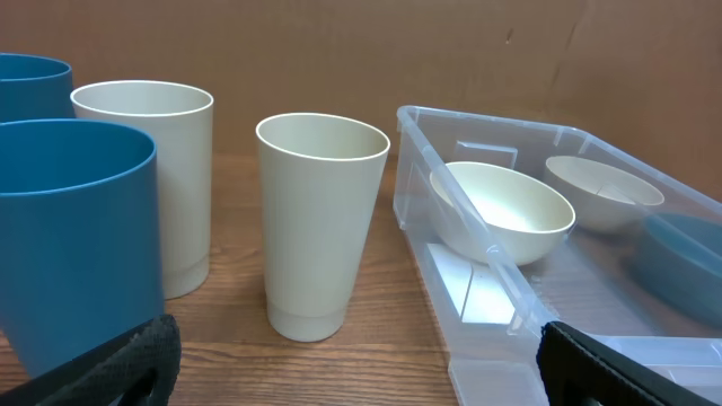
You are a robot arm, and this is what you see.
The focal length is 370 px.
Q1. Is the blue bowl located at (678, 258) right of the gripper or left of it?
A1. Right.

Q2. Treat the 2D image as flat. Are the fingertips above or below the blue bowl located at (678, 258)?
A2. Below.

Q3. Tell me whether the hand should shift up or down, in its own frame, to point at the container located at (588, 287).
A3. Down.

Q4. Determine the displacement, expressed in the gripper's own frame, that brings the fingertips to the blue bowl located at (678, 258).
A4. Right 32.2 cm, down 14.0 cm, forward 23.7 cm.

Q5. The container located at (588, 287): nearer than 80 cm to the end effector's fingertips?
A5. Yes.

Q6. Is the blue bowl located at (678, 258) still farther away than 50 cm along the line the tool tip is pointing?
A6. No.

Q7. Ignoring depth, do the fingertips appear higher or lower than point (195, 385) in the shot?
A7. Higher.

